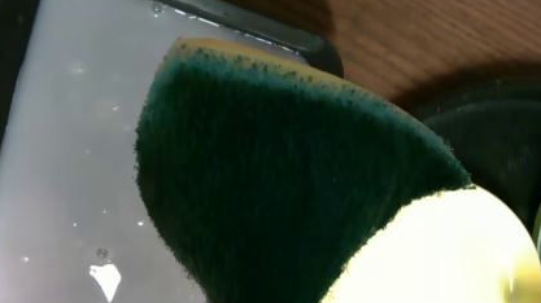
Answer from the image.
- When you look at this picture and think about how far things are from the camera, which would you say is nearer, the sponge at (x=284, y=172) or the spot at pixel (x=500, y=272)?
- The sponge at (x=284, y=172)
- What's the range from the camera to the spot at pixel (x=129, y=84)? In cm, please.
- Around 26cm
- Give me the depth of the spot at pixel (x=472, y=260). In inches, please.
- Around 12in
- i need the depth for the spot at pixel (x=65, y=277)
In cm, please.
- Around 27cm
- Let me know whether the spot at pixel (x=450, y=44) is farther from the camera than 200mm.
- Yep
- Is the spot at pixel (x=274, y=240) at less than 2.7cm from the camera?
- Nope
